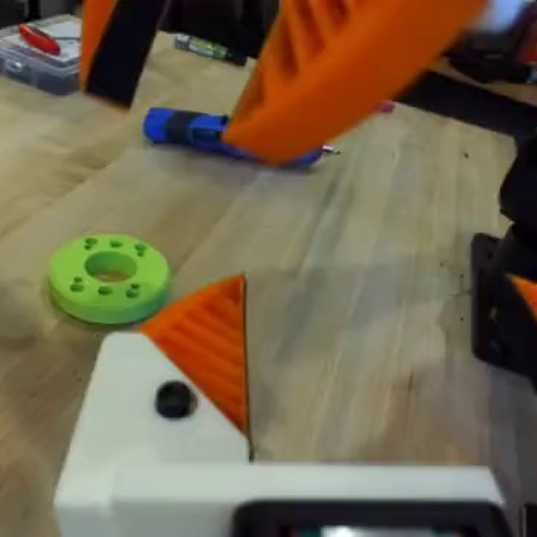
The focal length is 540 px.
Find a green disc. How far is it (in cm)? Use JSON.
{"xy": [108, 267], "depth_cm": 42.3}
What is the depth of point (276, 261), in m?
0.485
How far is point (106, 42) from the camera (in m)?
0.202
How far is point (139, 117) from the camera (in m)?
0.676
